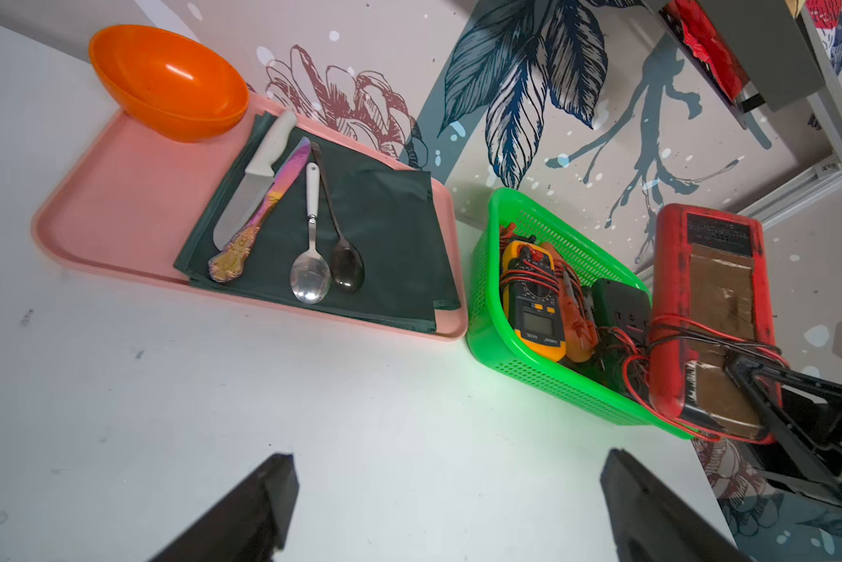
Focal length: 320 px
Q1. Which one's closer to the fingers, the yellow multimeter seen at [537, 299] or the dark case seen at [623, 303]? Format: JSON
A1. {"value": "yellow multimeter"}

Q2. my fingertips and the pink tray seen at [119, 208]: how far apart? I need it in centimetres. Format: JSON
A2. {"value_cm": 34.2}

